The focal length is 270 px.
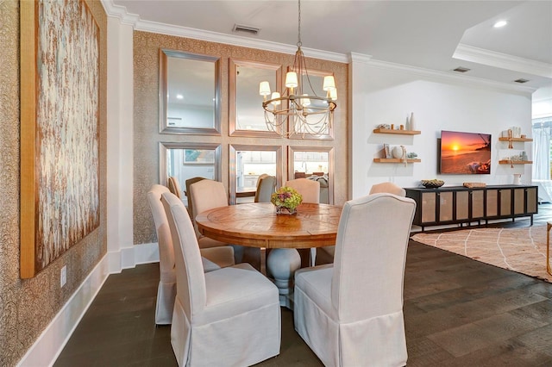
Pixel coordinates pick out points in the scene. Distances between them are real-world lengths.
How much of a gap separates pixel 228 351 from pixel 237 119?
119 inches

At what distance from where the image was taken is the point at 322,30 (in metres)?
3.61

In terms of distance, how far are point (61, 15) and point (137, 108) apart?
1.69m

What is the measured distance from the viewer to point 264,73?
4.00m

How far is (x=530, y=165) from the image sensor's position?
6289mm

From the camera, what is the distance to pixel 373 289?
144cm

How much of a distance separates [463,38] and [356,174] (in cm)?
270

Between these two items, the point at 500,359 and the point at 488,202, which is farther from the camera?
the point at 488,202

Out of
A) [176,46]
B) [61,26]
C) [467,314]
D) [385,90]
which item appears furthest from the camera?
[385,90]

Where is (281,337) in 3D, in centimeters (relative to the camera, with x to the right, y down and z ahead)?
(4, 104, 185)

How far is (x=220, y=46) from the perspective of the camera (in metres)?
3.76

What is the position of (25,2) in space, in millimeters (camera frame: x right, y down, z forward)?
(-1196, -866, 1311)

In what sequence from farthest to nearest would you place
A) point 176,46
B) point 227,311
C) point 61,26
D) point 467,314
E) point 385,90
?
point 385,90 → point 176,46 → point 467,314 → point 61,26 → point 227,311

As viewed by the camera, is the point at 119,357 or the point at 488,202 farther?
the point at 488,202

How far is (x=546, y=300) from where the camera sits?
7.84 ft

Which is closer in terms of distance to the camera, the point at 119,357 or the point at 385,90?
the point at 119,357

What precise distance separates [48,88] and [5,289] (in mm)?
1072

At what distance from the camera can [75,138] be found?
2.01 meters

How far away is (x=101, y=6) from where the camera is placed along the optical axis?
9.34 feet

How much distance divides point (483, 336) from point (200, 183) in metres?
2.62

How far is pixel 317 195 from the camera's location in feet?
10.7

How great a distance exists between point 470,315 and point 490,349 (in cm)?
43

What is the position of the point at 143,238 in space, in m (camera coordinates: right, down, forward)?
(-1.65, 0.68, 3.42)
